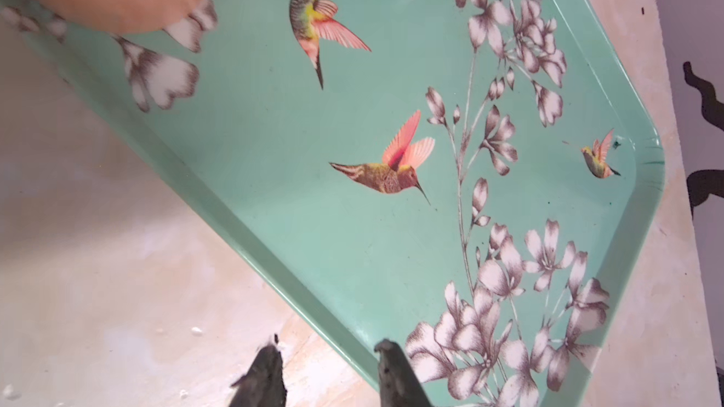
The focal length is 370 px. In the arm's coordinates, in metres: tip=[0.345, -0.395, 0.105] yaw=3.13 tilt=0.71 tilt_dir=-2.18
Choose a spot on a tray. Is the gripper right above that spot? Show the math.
Tray: at (369, 256)
Where the gripper would land: (238, 292)
Offset right in the picture ≈ 0.072 m
Offset up in the picture ≈ 0.012 m
Picture right, in the arm's axes = (cos(yaw), sin(yaw)) = (cos(3.13), sin(3.13)) = (-1.000, 0.012)
Picture up, in the arm's axes = (-sin(yaw), cos(yaw)) = (-0.012, -1.000)
Move = offset right * picture right + offset up * picture up = 0.072 * (-1.000, 0.012) + 0.012 * (-0.012, -1.000) = (-0.072, -0.011) m
New position = tip + move = (0.345, -0.395) + (-0.072, -0.011) = (0.273, -0.406) m
Length of the move = sqrt((-0.072)^2 + (-0.011)^2) = 0.073 m
Lined up (within 0.02 m)? 0.073 >= 0.02, so no
